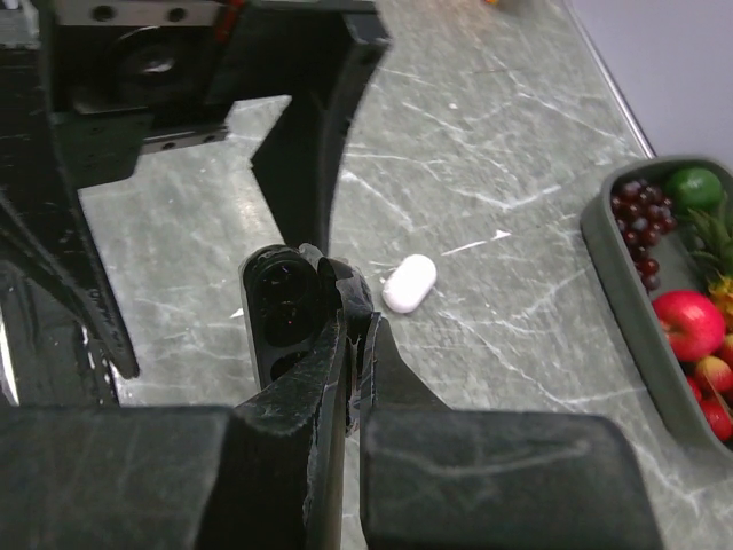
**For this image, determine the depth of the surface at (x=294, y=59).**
173 mm.

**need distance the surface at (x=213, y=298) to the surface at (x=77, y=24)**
311 mm.

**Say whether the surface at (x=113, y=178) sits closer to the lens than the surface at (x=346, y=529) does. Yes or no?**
No.

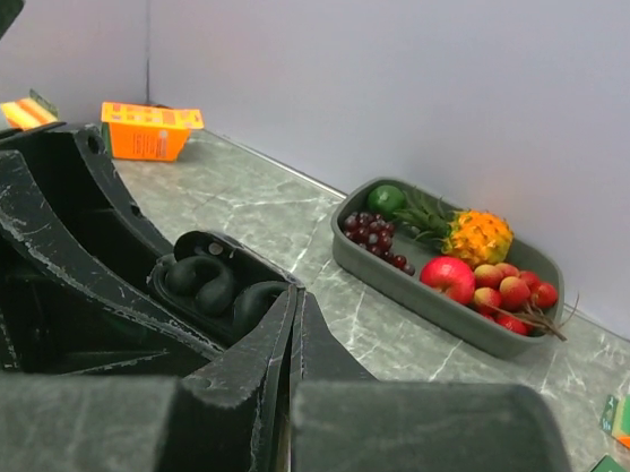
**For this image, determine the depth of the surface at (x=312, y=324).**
111 mm.

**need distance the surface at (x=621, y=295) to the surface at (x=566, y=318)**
102 mm.

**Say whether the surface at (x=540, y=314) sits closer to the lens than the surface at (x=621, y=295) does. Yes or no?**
Yes.

